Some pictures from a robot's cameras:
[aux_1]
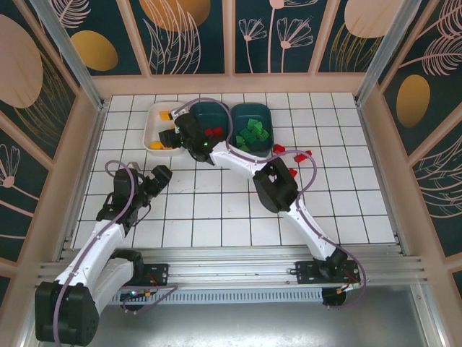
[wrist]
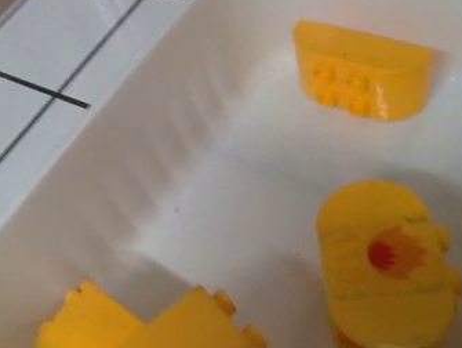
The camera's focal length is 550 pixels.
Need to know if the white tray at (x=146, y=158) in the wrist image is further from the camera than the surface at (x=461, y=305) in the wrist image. yep
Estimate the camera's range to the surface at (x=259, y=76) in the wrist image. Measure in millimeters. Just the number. 281
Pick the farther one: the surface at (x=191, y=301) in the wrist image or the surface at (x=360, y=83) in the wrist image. surface at (x=360, y=83) in the wrist image
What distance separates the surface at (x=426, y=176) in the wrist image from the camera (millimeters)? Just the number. 236
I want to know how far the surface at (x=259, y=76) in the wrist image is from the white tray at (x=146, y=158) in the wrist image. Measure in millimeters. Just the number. 78
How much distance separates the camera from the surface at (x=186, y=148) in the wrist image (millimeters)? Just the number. 261
